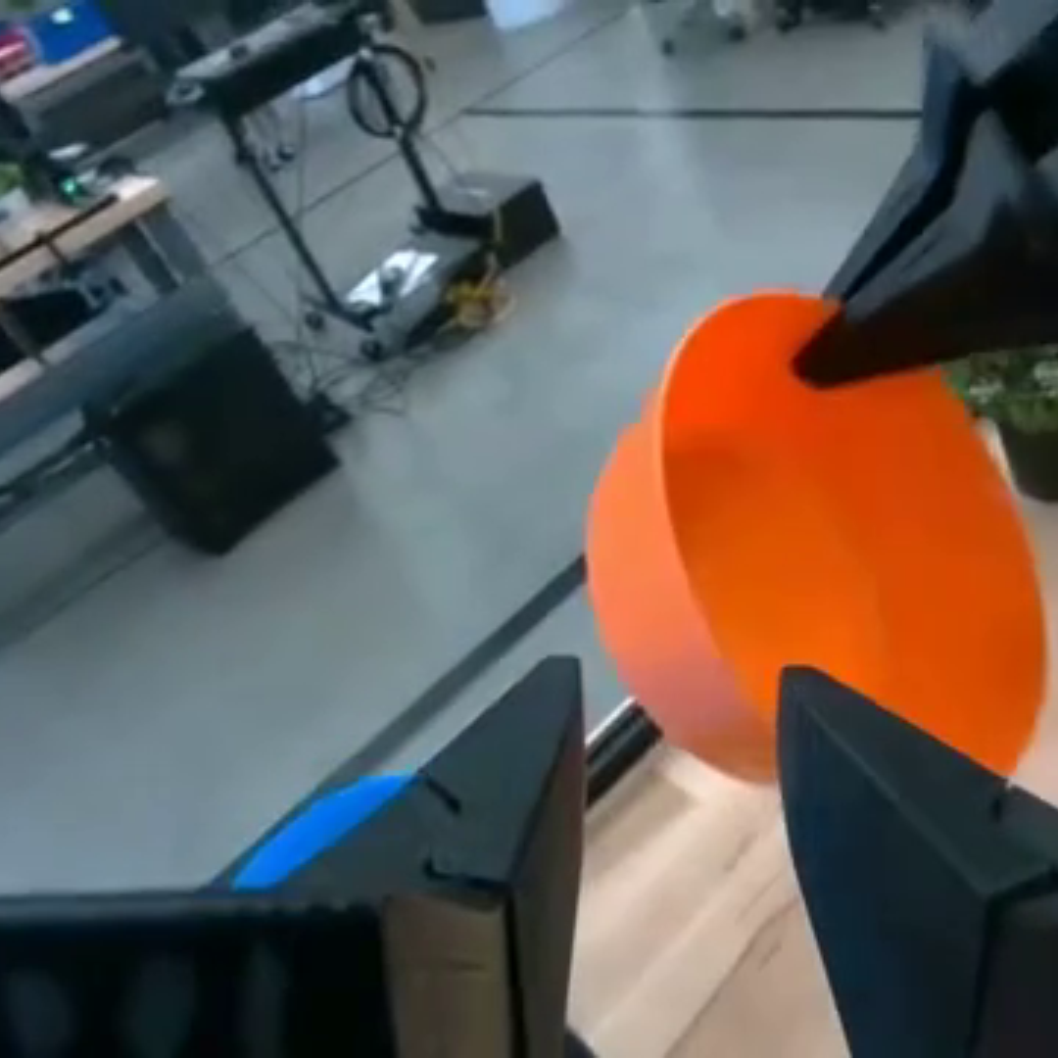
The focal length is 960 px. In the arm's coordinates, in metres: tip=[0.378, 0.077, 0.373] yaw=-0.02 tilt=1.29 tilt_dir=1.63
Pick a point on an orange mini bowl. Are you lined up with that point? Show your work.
Orange mini bowl: pixel (806, 533)
Where the gripper would land, going straight down: below the image
Offset right in the image ≈ 0.023 m
Offset up in the image ≈ 0.129 m
Image right, in the arm's axes = (cos(yaw), sin(yaw)) = (cos(-0.02), sin(-0.02)) = (1.000, -0.020)
Image up, in the arm's axes = (-sin(yaw), cos(yaw)) = (0.020, 1.000)
Move = offset right × image right + offset up × image up = 0.023 × (1.000, -0.020) + 0.129 × (0.020, 1.000) = (0.026, 0.129) m
Target = tip + move = (0.378, 0.077) + (0.026, 0.129) = (0.404, 0.206) m
Distance to move = √(0.026² + 0.129²) = 0.132 m
Lined up (within 0.02 m)? 0.132 ≥ 0.02, so no
